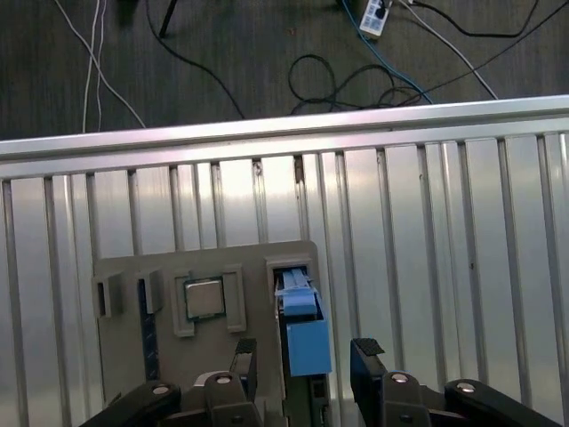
Between pixel <97, 120> and pixel <28, 317>, the lens is nearest to pixel <28, 317>.
Pixel <195, 58> appears at a camera distance of one hundred eighteen centimetres.
From pixel <97, 120> to pixel <175, 313> it is one hundred nine centimetres.
Going straight from pixel <287, 70> to pixel <420, 247> covers one hundred centimetres.
